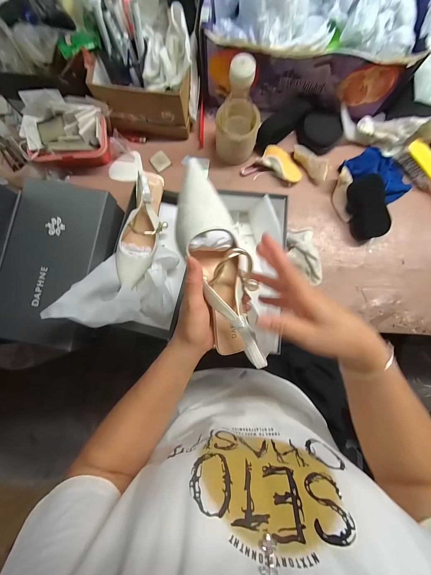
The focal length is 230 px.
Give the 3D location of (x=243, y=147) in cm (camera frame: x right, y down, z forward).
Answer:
(5.9, -29.9, 49.5)

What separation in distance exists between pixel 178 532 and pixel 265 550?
6.6cm

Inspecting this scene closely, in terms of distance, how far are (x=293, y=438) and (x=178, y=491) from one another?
14.7cm

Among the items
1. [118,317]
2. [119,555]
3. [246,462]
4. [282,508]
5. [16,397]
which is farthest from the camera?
[16,397]

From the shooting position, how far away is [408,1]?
0.405 metres

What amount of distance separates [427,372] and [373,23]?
3.194ft

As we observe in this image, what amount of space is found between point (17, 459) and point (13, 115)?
1502mm

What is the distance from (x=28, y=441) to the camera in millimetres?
1149

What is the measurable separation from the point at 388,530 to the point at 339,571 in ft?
0.190

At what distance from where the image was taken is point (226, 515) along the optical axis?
0.186 metres

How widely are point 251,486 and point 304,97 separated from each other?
0.677 metres

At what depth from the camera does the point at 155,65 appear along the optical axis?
45.3 centimetres

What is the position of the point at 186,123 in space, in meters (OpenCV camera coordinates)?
(-0.062, -0.355, 0.503)

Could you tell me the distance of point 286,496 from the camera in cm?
20.0

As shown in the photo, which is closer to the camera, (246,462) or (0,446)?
(246,462)

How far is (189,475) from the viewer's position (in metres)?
0.212

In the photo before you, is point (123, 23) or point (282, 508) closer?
point (282, 508)

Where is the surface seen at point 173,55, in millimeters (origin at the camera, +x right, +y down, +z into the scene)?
(-80, -441, 441)

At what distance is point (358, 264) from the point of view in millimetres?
511

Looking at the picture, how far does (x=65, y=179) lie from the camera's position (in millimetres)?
533

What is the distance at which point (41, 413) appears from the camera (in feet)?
3.700

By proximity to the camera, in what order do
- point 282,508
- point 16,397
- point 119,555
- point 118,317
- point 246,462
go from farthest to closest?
point 16,397, point 118,317, point 246,462, point 282,508, point 119,555

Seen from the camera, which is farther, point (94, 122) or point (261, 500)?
point (94, 122)
